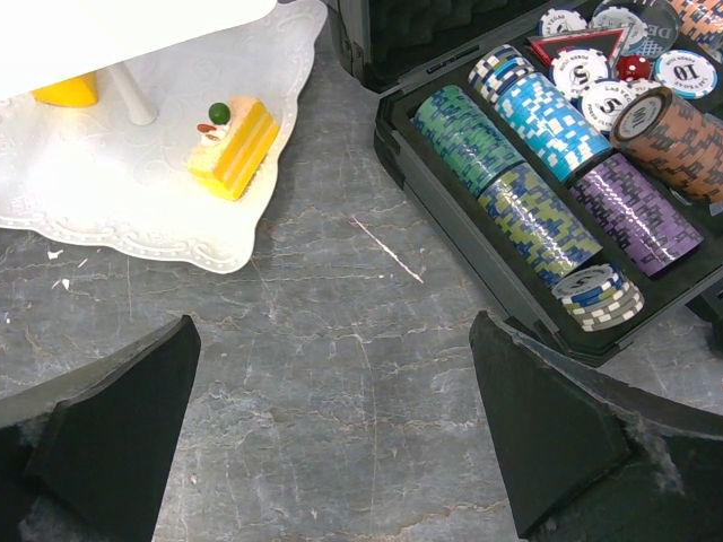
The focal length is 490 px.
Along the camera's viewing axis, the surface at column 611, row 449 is 3 inches out.
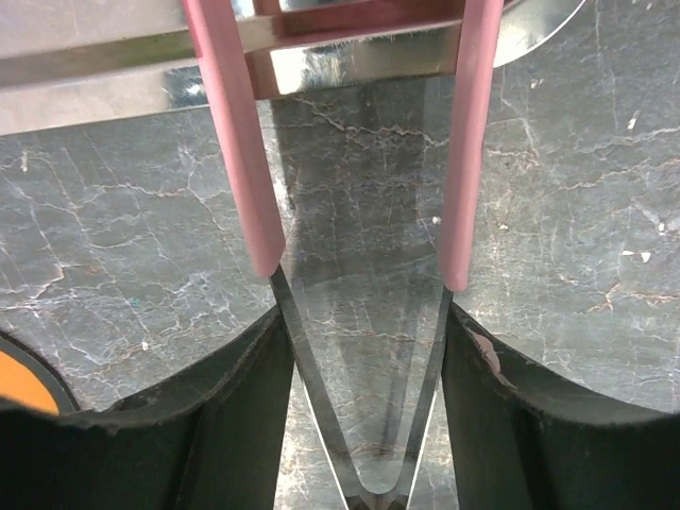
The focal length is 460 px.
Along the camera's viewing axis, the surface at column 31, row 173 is 6 inches out.
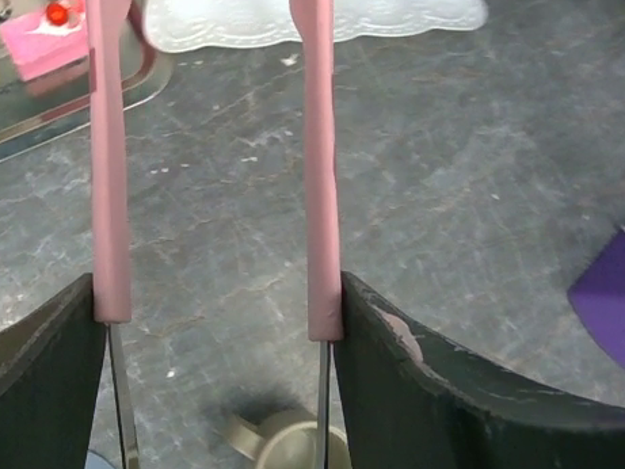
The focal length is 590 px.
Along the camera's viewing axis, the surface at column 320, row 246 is 5 inches out.
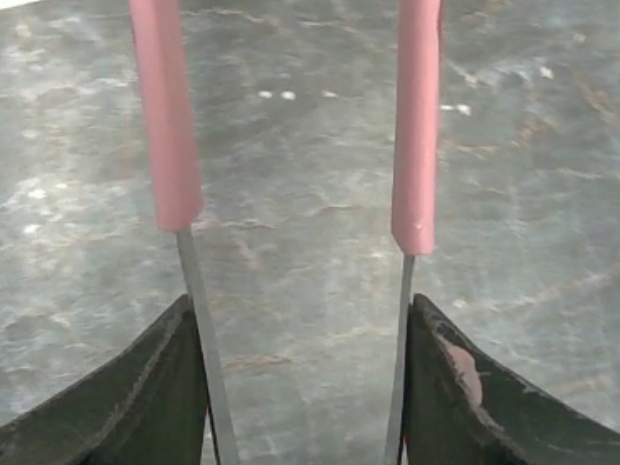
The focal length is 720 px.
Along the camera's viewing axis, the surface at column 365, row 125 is 10 inches out.
